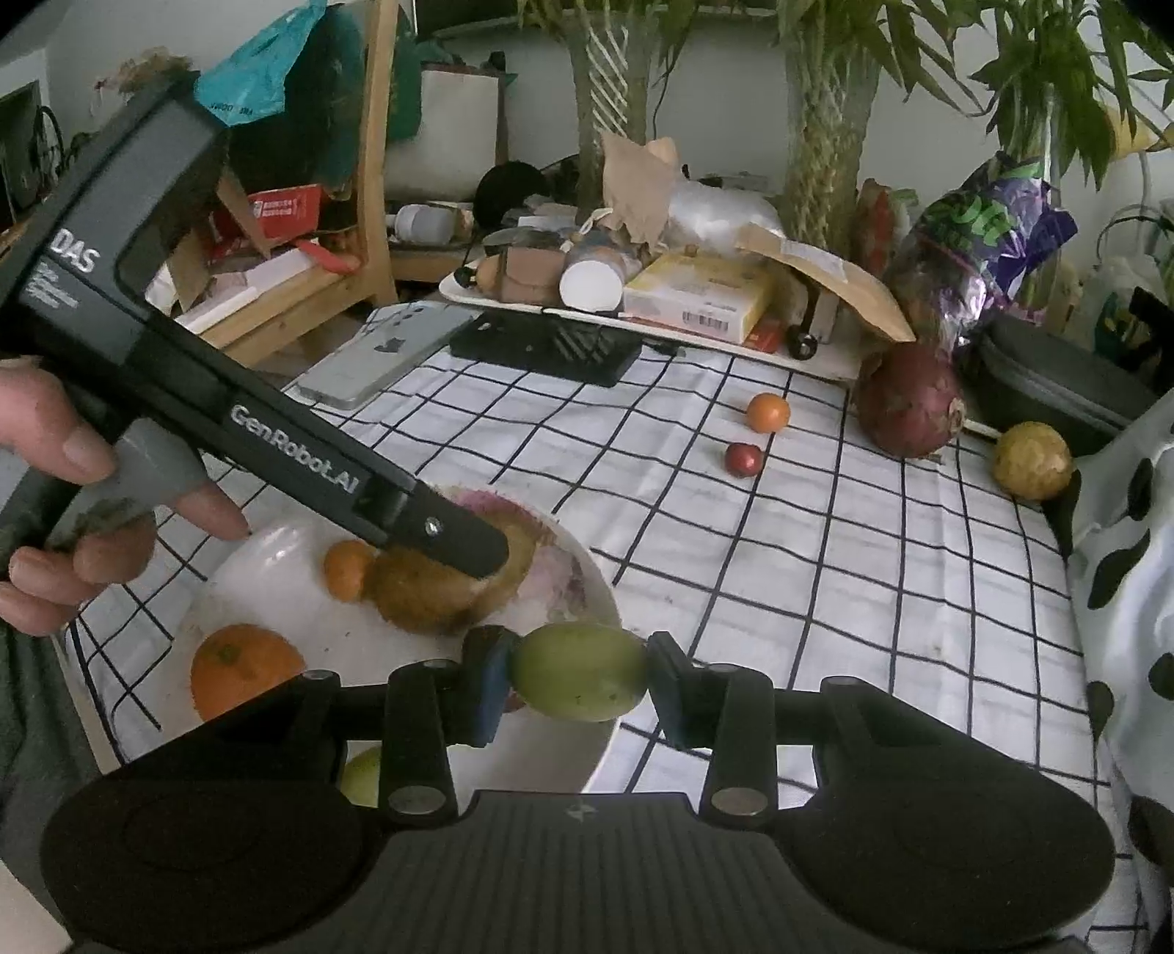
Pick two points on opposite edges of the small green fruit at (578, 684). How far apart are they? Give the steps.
Actual size ≈ 2.6 cm
Endpoints: (577, 722), (581, 620)
Size in pixels = √((581 − 577)² + (722 − 620)²) = 102 px
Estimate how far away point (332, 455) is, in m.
0.128
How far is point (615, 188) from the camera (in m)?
0.428
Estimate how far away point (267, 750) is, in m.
0.061
